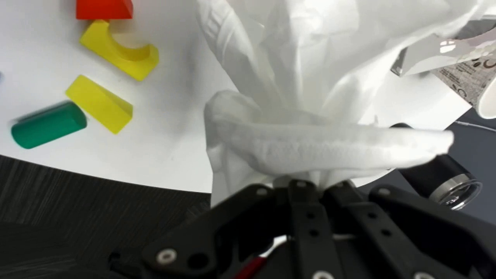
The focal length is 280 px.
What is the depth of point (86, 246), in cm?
167.1
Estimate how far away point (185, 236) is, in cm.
9.3
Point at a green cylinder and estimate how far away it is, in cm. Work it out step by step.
Pixel: (48, 125)
Opposite edges: (42, 109), (54, 139)
Apparent span = √((54 − 42)² + (139 − 109)²) = 32 px
True span ≈ 3.3 cm
Distance from the camera = focal length × true span ÷ apparent span = 280 × 3.3 ÷ 32 = 28.9 cm
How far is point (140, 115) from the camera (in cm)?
33.4
